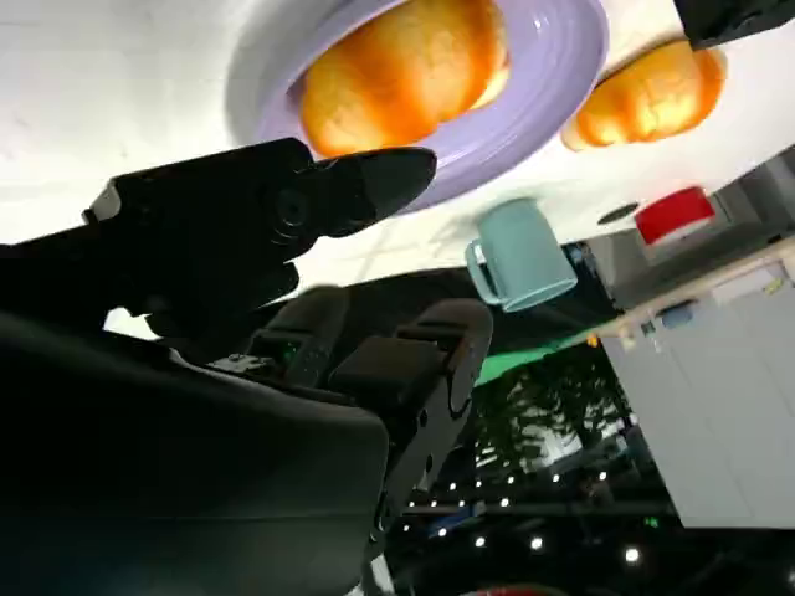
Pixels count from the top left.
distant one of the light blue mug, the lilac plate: light blue mug
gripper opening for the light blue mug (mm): 92
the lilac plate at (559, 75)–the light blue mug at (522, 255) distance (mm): 205
